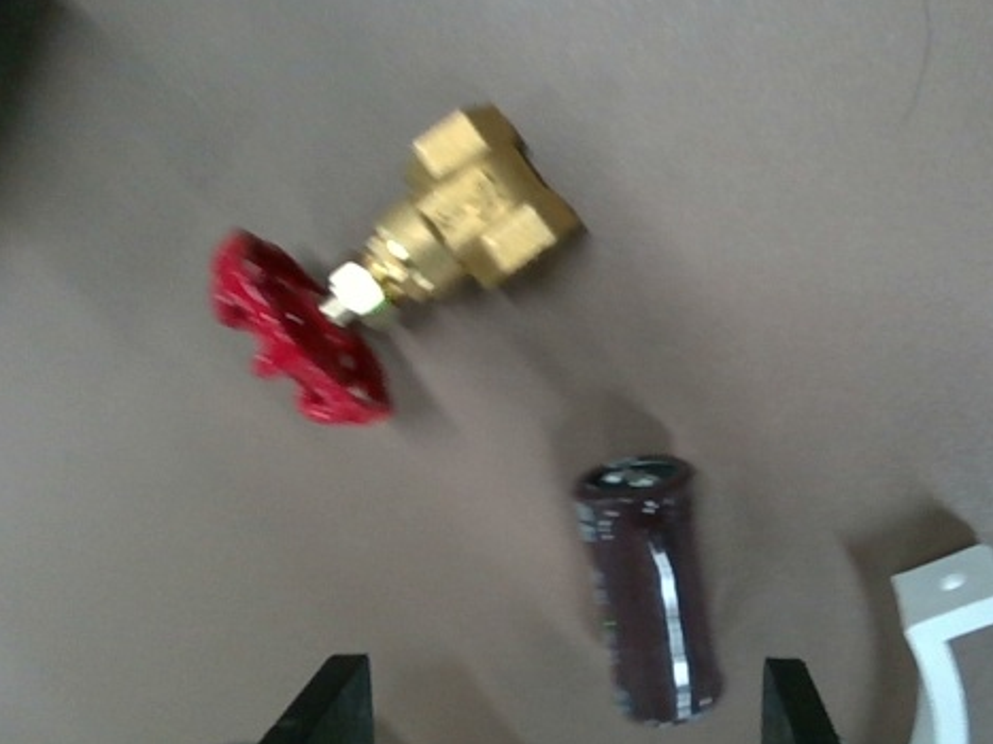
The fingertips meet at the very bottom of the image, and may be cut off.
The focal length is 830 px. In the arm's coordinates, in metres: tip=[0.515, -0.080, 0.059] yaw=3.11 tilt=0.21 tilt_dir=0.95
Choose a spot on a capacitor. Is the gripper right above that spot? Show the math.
Capacitor: pixel (649, 592)
Spot straight below the gripper: (593, 616)
Gap right in the image ≈ 0.014 m
Gap up in the image ≈ 0.008 m
Image right, in the arm's axes = (cos(yaw), sin(yaw)) = (cos(3.11), sin(3.11)) = (-1.000, 0.032)
Image up, in the arm's axes = (-sin(yaw), cos(yaw)) = (-0.032, -1.000)
Move = gap right × image right + gap up × image up = 0.014 × (-1.000, 0.032) + 0.008 × (-0.032, -1.000) = (-0.014, -0.008) m
New position = tip + move = (0.515, -0.080) + (-0.014, -0.008) = (0.501, -0.088) m
Distance to move = √((-0.014)² + (-0.008)²) = 0.016 m
Lined up (within 0.02 m)? 0.016 < 0.02, so yes
